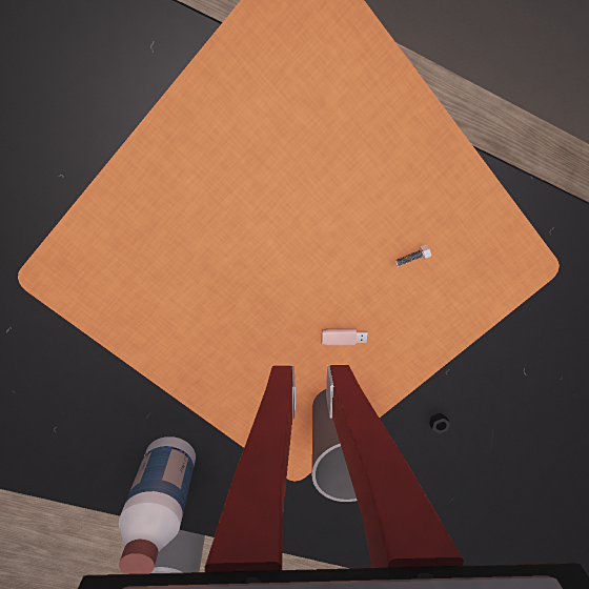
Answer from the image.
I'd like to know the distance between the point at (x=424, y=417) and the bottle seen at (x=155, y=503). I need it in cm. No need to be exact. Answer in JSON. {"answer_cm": 30}
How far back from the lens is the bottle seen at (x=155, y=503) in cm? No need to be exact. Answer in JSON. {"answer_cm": 37}
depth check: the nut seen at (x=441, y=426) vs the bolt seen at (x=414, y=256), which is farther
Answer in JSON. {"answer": "nut"}
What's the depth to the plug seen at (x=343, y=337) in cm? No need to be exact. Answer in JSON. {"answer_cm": 41}
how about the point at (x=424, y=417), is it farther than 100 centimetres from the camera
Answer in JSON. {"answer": false}
